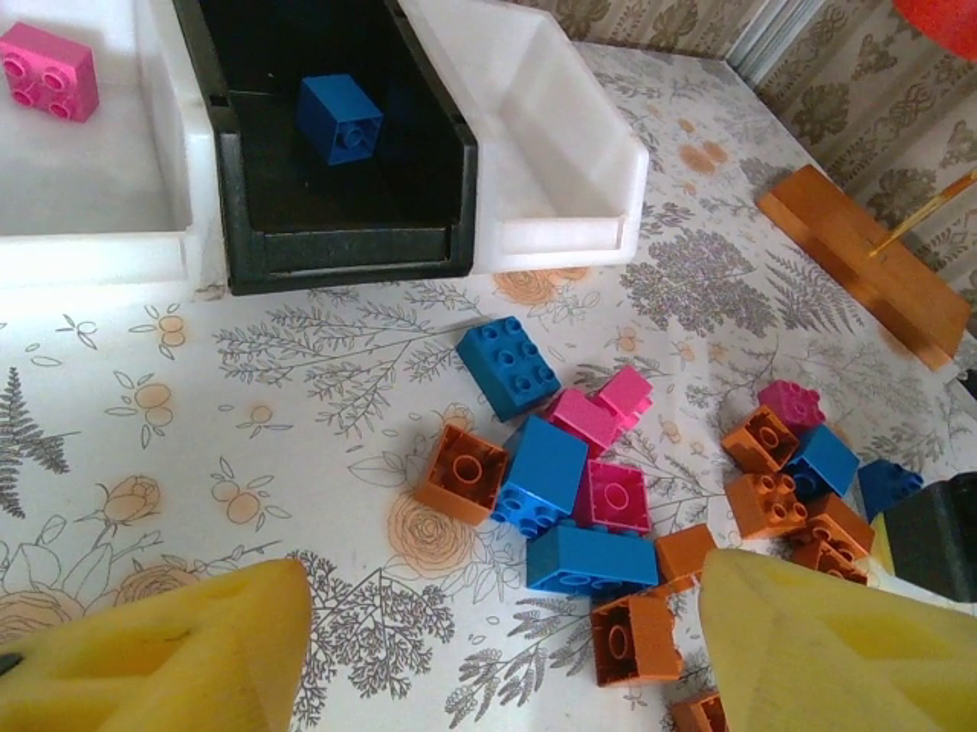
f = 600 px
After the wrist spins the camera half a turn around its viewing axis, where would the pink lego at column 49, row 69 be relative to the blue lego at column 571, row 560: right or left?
right

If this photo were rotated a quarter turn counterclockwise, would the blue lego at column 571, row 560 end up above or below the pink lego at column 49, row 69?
above

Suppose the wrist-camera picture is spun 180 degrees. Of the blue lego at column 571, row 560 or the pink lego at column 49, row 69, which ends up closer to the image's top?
the blue lego

